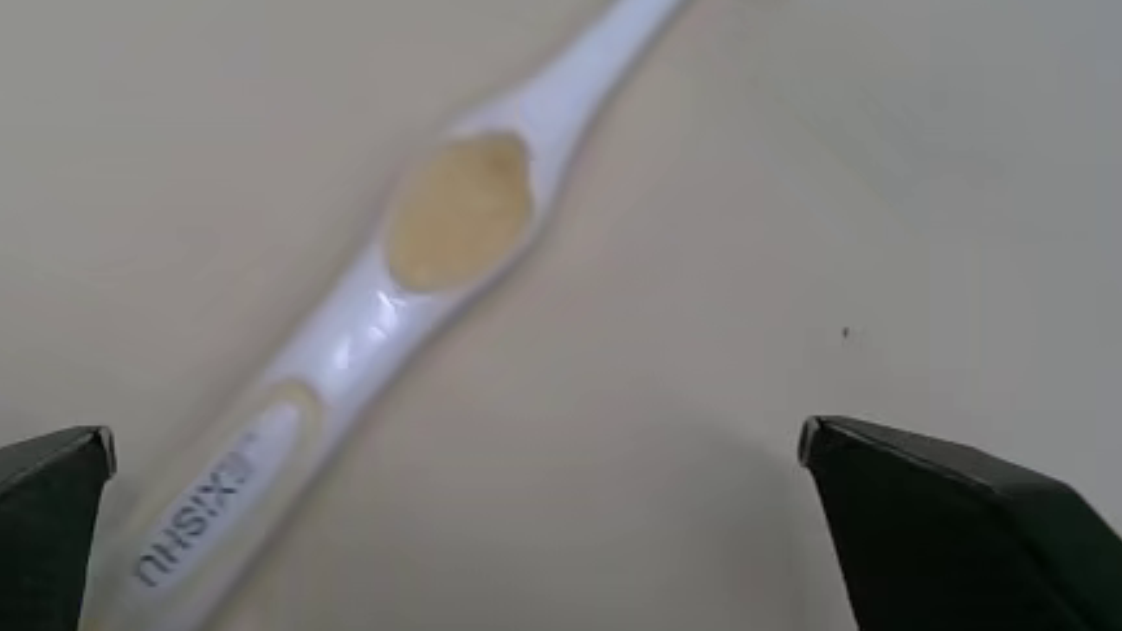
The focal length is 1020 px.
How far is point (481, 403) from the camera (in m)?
0.114
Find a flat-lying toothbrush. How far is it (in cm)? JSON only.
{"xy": [409, 279], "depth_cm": 11.4}
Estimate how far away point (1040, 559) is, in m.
0.067
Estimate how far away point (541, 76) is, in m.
0.120
